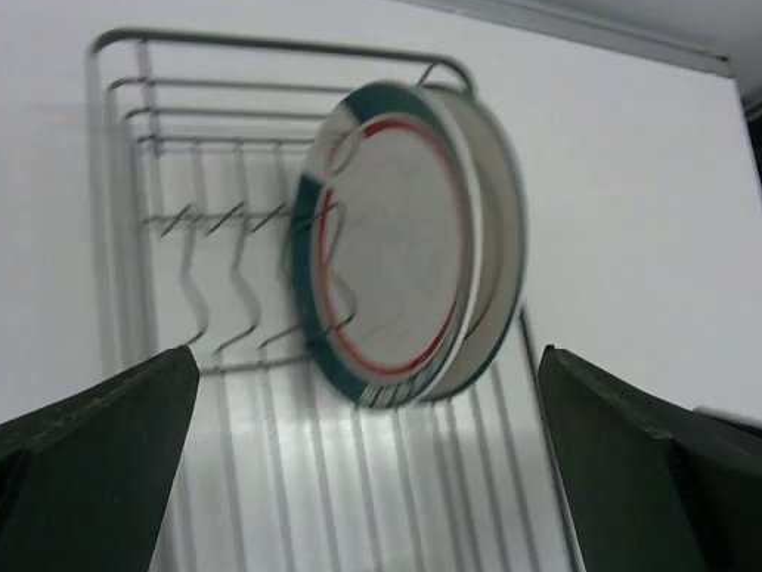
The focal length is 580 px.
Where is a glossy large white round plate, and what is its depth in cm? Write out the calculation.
Position in the image: (387, 234)
Opposite edges: (386, 82), (386, 407)
Span in pixels = 407 - 82 = 325 px
True span: about 19.6 cm
Depth = focal length * true span / span in pixels = 580 * 19.6 / 325 = 35.0 cm
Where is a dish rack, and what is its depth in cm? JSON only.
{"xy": [328, 519], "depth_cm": 41.0}
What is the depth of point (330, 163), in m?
0.405
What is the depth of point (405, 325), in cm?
34.1
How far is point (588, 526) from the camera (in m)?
0.113
